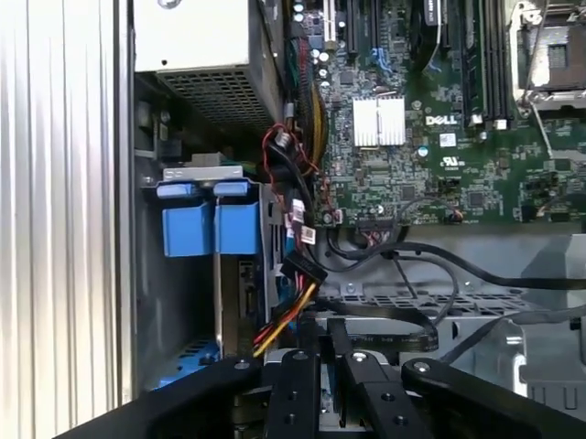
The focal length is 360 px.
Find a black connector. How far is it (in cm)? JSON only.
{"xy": [296, 264], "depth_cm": 18.6}
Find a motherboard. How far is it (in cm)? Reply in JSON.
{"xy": [454, 98], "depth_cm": 32.2}
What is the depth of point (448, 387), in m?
0.087
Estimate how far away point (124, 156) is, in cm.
18.9
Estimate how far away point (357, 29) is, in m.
0.327
